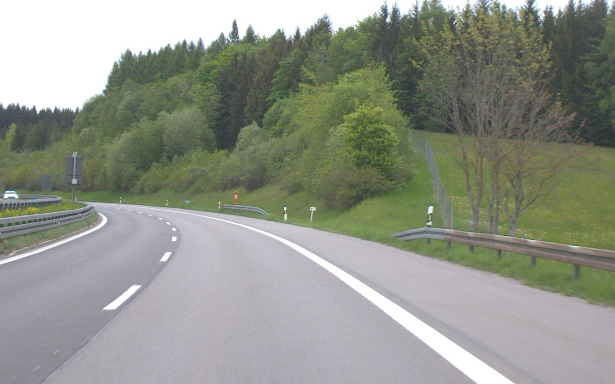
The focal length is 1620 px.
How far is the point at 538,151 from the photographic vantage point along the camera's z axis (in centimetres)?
5955

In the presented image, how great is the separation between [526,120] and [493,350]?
4622 cm

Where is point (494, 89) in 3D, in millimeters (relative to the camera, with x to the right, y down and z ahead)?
(7173, -3929, 62432)

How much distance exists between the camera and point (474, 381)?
13.5 meters

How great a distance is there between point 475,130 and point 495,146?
101 centimetres

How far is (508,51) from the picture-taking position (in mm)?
61230

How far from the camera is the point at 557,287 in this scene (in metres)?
27.6

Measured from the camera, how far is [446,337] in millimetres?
17826

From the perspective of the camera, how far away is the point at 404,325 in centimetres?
1953

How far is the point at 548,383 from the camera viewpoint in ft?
44.1

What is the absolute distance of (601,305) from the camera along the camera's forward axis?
77.4ft

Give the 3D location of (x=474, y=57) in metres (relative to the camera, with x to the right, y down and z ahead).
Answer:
(6.13, -4.89, 59.59)

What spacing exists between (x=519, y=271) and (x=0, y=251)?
14.1 meters

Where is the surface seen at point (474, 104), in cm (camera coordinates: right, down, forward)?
(644, -335, 6252)

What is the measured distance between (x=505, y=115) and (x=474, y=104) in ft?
4.02

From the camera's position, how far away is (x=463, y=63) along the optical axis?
6208 centimetres
